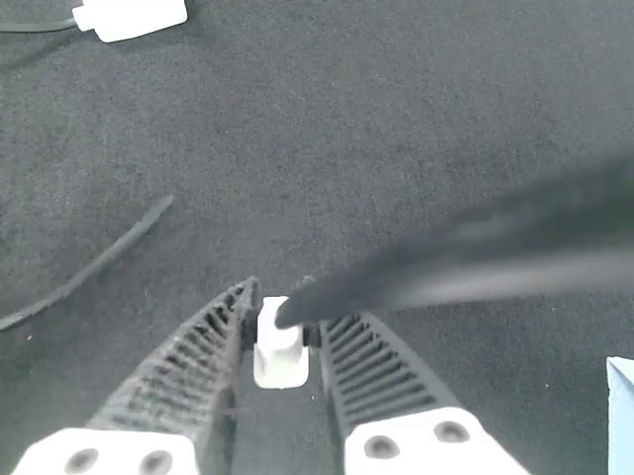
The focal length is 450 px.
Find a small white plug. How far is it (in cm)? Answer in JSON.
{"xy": [117, 20], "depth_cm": 23.5}
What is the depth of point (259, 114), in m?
0.24
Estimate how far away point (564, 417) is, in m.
0.22
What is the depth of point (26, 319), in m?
0.21
